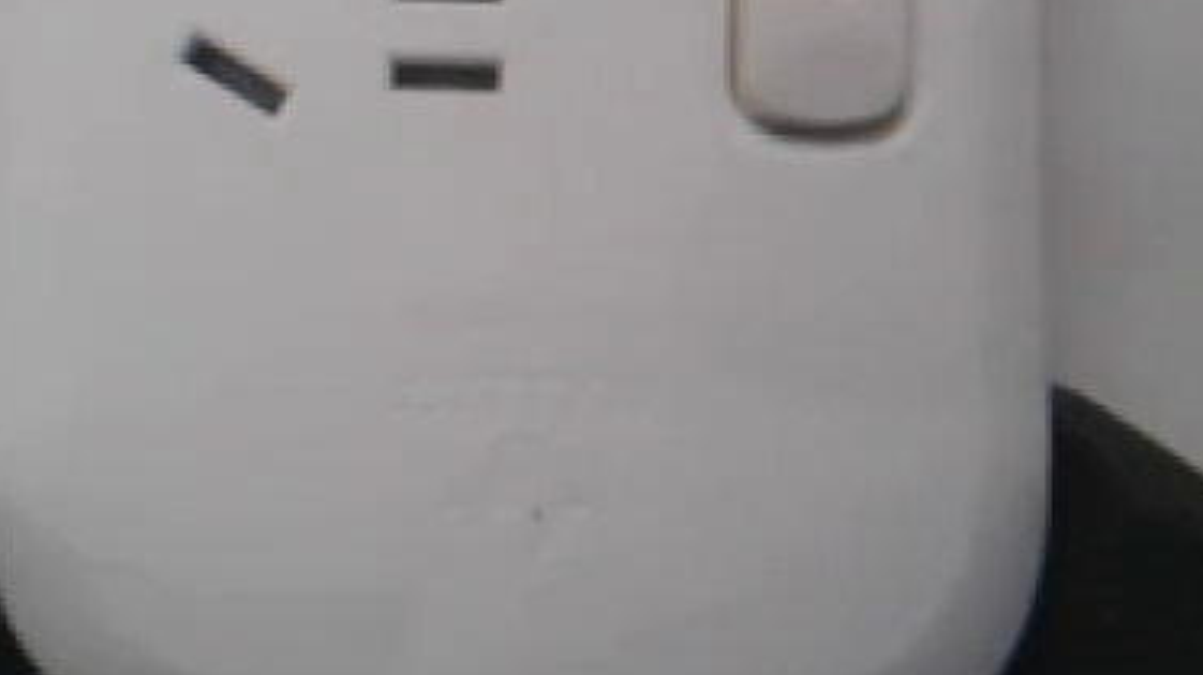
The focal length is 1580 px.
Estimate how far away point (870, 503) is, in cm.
9.6
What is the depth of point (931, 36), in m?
0.102
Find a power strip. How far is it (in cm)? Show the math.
Location: (509, 252)
Endpoints: (33, 104), (1034, 104)
Span in pixels = 1034 - 33 = 1001 px
True span ≈ 6.6 cm
Distance from the camera = focal length * true span / span in pixels = 1580 * 6.6 / 1001 = 10.4 cm
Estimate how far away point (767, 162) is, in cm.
10.3
